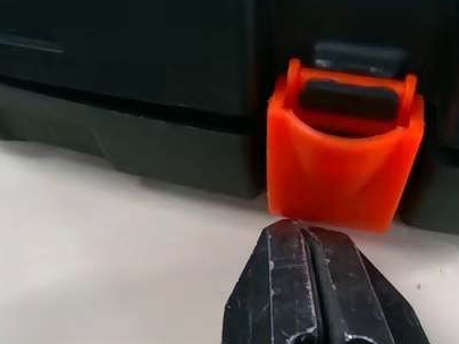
From the image, the width of the small orange latch located at (340, 160) is estimated at 1.0 inches.
